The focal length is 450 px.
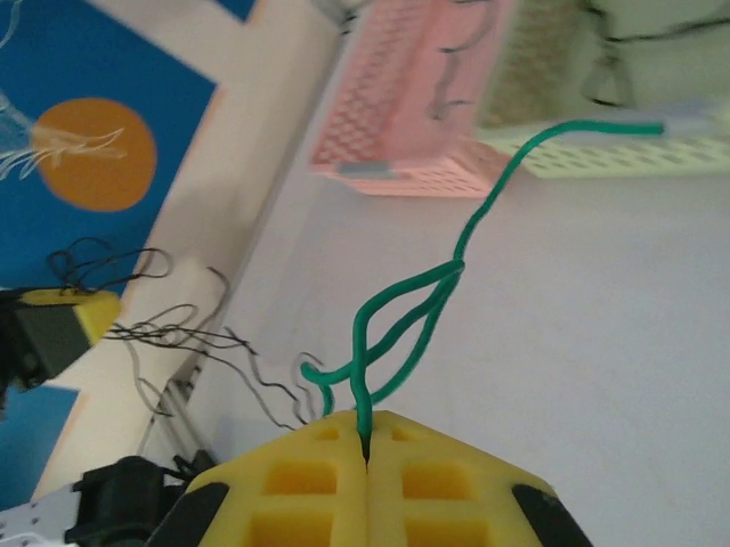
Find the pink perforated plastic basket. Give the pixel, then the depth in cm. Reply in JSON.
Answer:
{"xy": [399, 114], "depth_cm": 53.3}

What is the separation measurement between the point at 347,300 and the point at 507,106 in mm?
253

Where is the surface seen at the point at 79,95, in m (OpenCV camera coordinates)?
(-0.398, -0.251, 0.622)

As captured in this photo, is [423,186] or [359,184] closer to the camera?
[423,186]

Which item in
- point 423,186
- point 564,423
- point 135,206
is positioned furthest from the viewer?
point 135,206

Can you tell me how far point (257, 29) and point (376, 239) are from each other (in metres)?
0.492

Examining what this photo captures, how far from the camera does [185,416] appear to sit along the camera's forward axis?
2.254ft

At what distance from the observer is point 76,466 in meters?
0.716

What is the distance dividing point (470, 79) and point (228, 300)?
1.599 feet

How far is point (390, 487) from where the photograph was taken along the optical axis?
64 mm

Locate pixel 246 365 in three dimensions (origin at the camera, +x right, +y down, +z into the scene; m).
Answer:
(-0.156, 0.124, 0.602)

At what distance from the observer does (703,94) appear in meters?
0.287

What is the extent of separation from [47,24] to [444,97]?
21.07 inches

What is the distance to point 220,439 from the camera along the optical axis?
0.585 m

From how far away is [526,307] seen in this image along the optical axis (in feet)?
1.087

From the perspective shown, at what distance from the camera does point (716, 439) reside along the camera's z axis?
0.227 meters

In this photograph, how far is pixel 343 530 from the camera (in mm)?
54

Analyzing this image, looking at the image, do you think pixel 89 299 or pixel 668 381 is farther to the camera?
pixel 89 299
